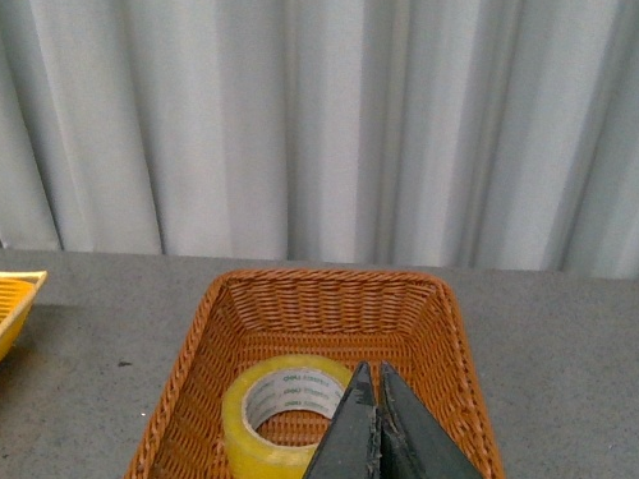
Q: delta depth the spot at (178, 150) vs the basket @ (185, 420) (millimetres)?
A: 245 millimeters
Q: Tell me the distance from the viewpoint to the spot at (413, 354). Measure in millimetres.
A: 498 millimeters
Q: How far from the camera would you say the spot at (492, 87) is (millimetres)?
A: 600 millimeters
